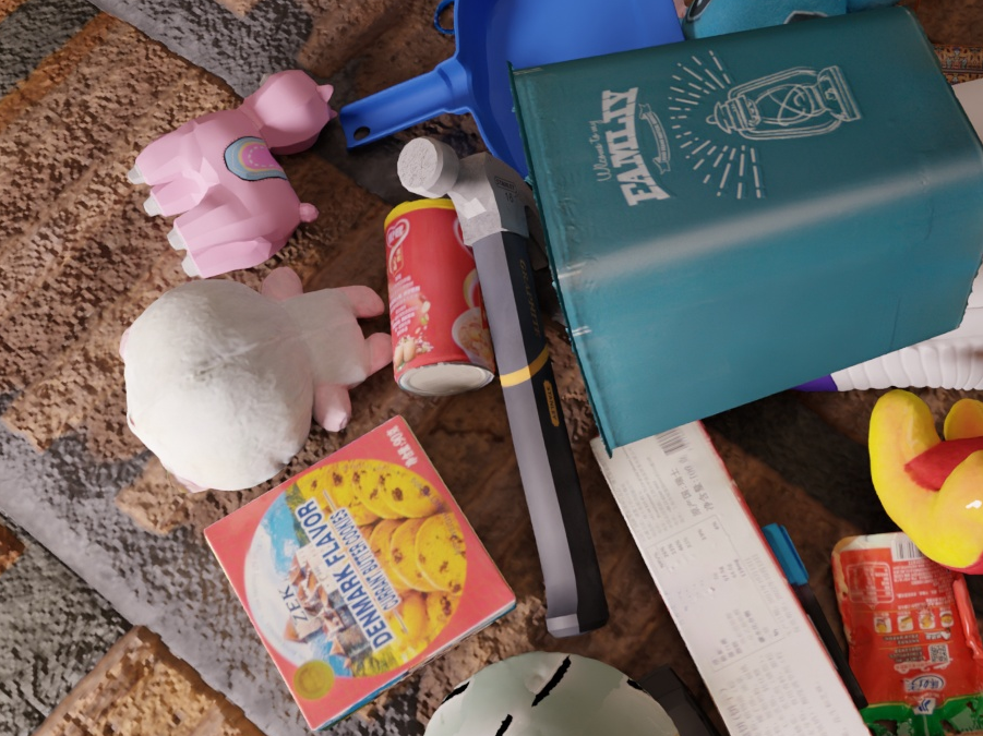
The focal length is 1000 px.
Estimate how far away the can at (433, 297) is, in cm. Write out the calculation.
Edge pixels: (417, 199), (448, 395)
Actual size: about 13.4 cm
Apparent size = sqrt((448 - 417)^2 + (395 - 199)^2) = 198 px
Distance from the camera = focal length * actual size / apparent size = 1000 * 13.4 / 198 = 67.7 cm
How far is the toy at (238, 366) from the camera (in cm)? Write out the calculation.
Edge pixels: (119, 352), (392, 352)
Actual size: about 17.7 cm
Apparent size = 392 - 119 = 273 px
Distance from the camera = focal length * actual size / apparent size = 1000 * 17.7 / 273 = 64.8 cm
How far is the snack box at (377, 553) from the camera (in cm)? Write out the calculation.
Edge pixels: (258, 632), (463, 511)
Actual size: about 15.0 cm
Apparent size = sqrt((463 - 258)^2 + (632 - 511)^2) = 238 px
Distance from the camera = focal length * actual size / apparent size = 1000 * 15.0 / 238 = 63.0 cm
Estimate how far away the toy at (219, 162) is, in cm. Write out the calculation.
Edge pixels: (148, 215), (334, 111)
Actual size: about 15.1 cm
Apparent size = sqrt((334 - 148)^2 + (215 - 111)^2) = 213 px
Distance from the camera = focal length * actual size / apparent size = 1000 * 15.1 / 213 = 70.9 cm
